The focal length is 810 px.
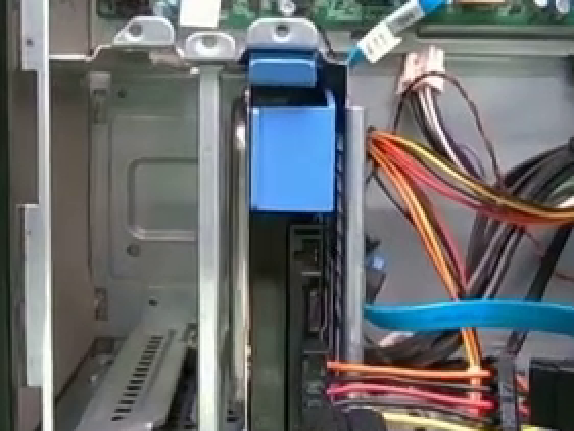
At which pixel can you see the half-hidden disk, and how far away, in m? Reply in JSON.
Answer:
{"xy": [291, 252], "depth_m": 0.210}

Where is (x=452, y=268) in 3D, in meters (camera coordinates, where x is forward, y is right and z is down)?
(0.294, 0.059, 0.018)

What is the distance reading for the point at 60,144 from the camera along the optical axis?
0.985 ft

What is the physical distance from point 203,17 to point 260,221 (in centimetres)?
9.7

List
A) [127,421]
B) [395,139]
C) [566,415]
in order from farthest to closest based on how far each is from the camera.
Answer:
[395,139] → [127,421] → [566,415]

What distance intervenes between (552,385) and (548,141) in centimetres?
21.3

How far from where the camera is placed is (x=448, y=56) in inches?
13.66

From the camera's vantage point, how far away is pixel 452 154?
324 mm

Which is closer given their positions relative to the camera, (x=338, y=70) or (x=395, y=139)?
(x=338, y=70)

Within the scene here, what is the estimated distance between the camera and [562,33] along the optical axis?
346 millimetres

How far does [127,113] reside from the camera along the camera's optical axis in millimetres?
352

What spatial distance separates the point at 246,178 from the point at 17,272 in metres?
0.060

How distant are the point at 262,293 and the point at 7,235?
0.065 meters

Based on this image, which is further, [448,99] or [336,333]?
[448,99]

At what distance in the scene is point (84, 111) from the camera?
0.342 metres

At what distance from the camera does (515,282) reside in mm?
365

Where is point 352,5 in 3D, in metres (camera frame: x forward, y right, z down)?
(0.332, 0.027, -0.088)

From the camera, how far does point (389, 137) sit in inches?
12.09
